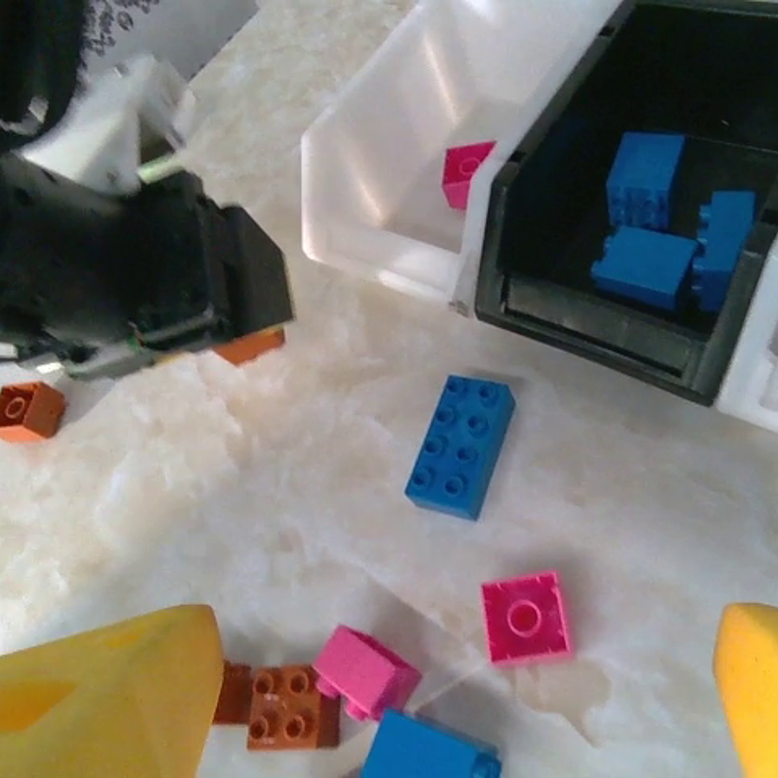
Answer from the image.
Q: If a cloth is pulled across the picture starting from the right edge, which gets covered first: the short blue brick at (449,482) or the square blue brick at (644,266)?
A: The square blue brick.
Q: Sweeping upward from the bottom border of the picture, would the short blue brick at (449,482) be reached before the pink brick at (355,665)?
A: No.
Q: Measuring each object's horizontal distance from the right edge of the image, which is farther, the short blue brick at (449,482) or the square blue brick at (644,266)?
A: The short blue brick.
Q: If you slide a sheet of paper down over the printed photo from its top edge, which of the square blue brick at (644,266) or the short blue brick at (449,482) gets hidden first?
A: The square blue brick.
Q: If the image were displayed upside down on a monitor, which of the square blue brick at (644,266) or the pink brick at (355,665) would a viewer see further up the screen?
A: The pink brick.
